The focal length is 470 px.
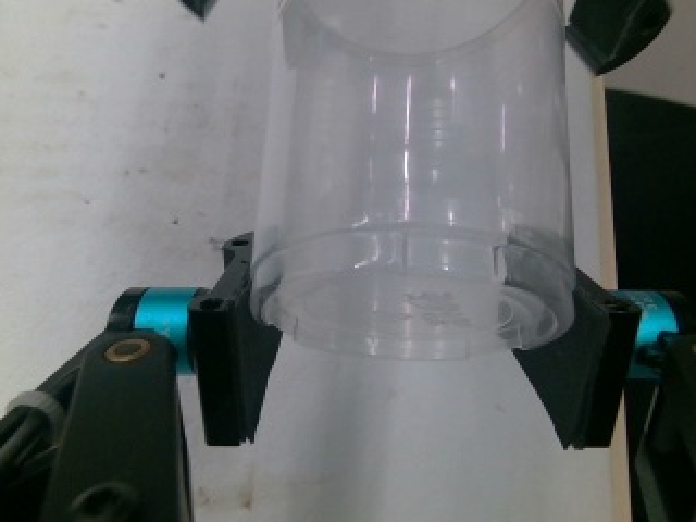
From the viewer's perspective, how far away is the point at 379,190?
0.08m

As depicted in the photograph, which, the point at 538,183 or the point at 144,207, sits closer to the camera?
the point at 538,183

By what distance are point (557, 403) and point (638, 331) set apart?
2.3 cm

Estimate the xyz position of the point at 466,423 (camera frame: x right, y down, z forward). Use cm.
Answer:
(4.7, 6.4, 18.7)

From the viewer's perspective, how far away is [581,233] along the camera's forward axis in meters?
0.21

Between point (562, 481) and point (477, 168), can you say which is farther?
point (562, 481)

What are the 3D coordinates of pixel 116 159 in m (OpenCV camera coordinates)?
(-0.099, -0.043, 0.201)

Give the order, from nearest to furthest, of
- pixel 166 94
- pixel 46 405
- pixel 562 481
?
pixel 46 405, pixel 562 481, pixel 166 94

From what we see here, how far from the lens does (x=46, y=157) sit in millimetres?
200

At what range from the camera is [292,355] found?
0.19m

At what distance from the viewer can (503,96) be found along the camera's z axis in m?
0.08

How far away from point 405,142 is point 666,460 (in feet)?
0.21

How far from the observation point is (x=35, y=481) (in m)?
0.06

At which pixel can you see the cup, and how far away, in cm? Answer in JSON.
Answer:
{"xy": [412, 218], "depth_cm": 7.9}

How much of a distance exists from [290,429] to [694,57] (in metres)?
1.05

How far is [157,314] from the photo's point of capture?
81 mm

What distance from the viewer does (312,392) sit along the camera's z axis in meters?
0.18
